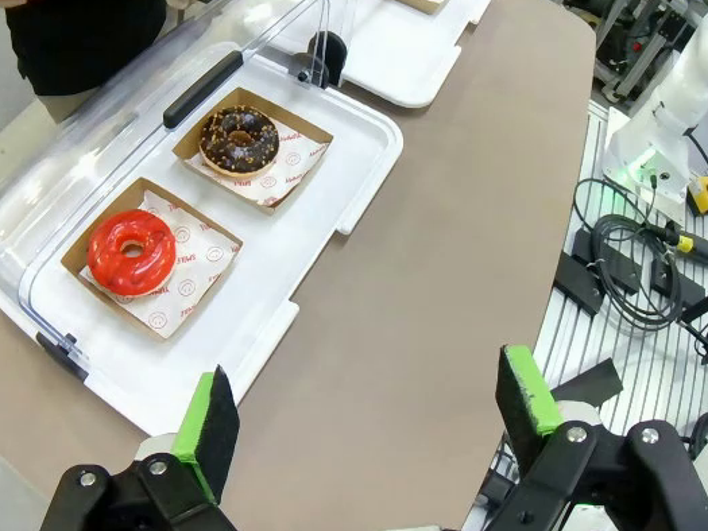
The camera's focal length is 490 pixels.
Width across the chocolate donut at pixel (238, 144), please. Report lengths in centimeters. 9.0
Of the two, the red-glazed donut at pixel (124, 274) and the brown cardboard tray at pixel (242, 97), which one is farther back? brown cardboard tray
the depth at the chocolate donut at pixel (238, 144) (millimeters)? 544
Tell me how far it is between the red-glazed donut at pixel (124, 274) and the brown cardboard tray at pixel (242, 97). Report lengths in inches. 10.6
